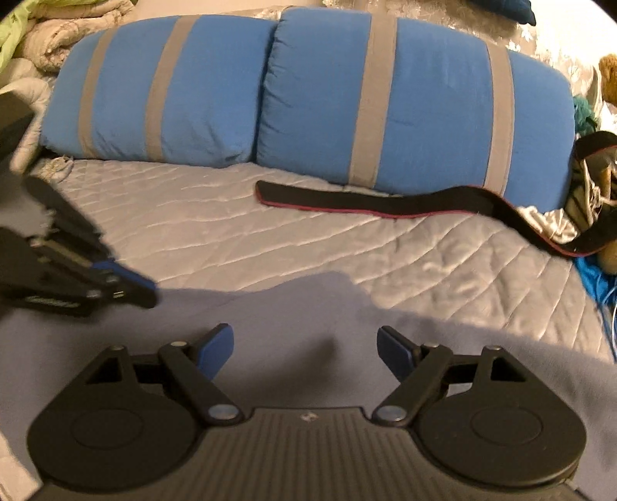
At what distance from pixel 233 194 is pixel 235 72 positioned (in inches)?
9.77

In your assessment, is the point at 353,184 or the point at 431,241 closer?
the point at 431,241

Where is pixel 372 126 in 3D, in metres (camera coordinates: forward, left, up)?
(0.409, -0.104, 0.210)

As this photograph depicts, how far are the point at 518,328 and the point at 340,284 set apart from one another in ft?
0.64

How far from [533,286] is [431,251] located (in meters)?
0.15

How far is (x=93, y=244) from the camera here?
16.6 centimetres

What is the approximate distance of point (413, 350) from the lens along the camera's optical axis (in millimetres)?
101

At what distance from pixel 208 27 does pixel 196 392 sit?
622mm

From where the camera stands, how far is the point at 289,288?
0.740ft

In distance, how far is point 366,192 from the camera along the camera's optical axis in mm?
454

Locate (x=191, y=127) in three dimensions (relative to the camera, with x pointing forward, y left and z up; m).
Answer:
(0.455, 0.210, 0.243)

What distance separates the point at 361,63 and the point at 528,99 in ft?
1.00

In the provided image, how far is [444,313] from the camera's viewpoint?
249 mm

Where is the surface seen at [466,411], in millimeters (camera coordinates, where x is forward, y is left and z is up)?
(51, -36, -34)

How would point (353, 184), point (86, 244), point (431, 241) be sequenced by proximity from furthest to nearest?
point (353, 184) → point (431, 241) → point (86, 244)

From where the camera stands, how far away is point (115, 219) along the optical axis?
0.34 m

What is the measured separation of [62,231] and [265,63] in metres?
0.46

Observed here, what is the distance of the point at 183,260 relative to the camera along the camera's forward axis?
286 mm

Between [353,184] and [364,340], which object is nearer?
[364,340]

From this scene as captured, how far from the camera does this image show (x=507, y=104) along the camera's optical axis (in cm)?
34.1

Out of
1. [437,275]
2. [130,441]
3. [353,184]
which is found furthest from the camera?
[353,184]

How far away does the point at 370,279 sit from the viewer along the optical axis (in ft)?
0.95

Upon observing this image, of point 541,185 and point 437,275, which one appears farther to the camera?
point 541,185
